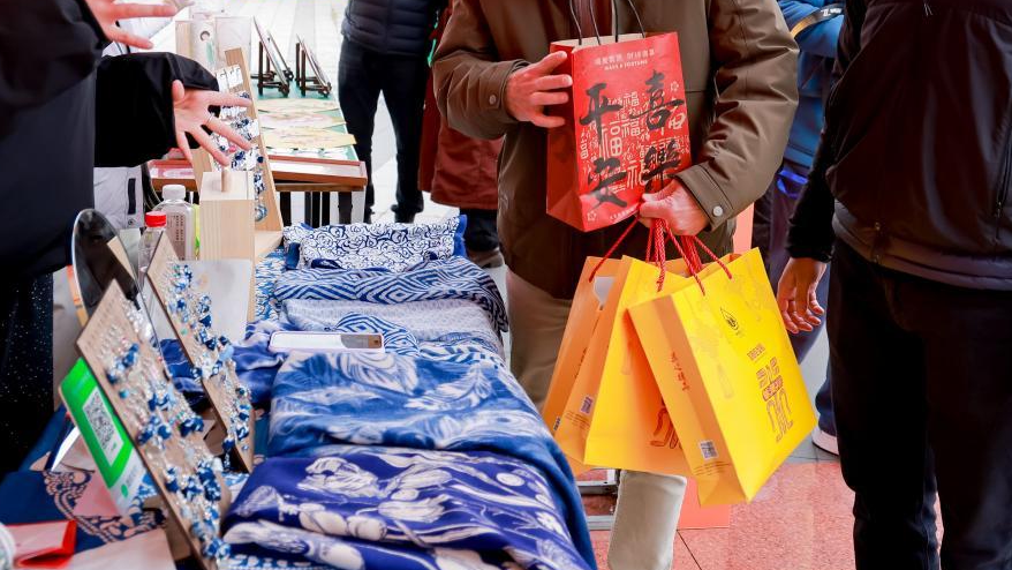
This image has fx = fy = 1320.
Query: Which of the two, the indigo dyed cloth near (420, 417) or the yellow gift bag near (726, 376), is further from the camera?
Result: It would be the yellow gift bag.
Query: Camera-wise, the jewelry display stand near (159, 429) or the red gift bag near (614, 121), which is closer?
Result: The nearer one is the jewelry display stand.
Query: Does the camera see the spot at (908, 275) from a shorter distance than the spot at (23, 163)?
Result: no
Query: Please tell me the depth of the spot at (997, 411) as seen from the camera. Round it.
Result: About 1.8m from the camera.
Query: Camera distance of the spot at (878, 100)? Round it.
Result: Its depth is about 1.9m.
